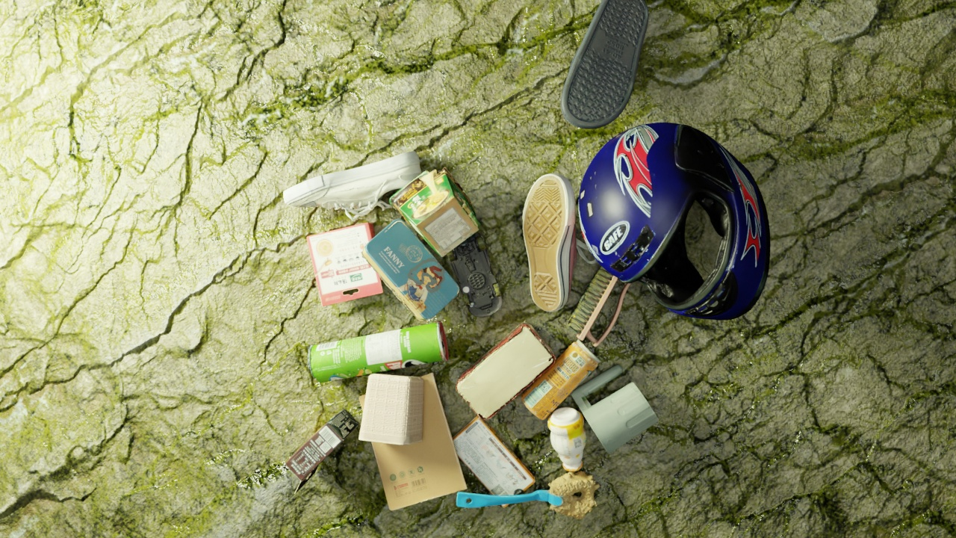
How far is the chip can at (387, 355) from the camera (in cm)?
119.8
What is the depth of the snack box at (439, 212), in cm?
114.3
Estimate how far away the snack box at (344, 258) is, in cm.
121.0
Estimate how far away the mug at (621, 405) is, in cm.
118.0
